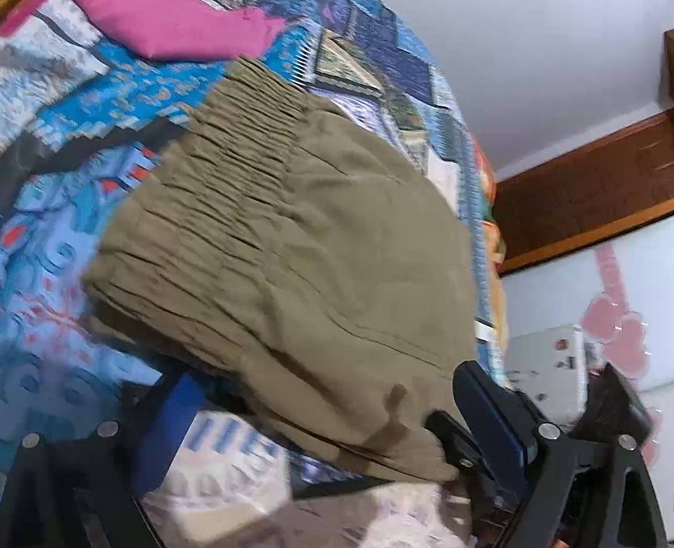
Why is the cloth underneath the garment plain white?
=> It isn't plain white; it's a multicolored patterned cloth with a lot of blue.
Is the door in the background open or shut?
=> It looks shut
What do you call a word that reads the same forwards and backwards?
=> A palindrome
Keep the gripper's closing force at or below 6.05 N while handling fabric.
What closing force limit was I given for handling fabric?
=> 6.05 N
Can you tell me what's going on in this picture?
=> Black gripper fingers are near an olive-brown garment with a gathered edge, lying on a colorful patterned bedspread or cloth.
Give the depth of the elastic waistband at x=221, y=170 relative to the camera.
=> Approx. 11 centimetres
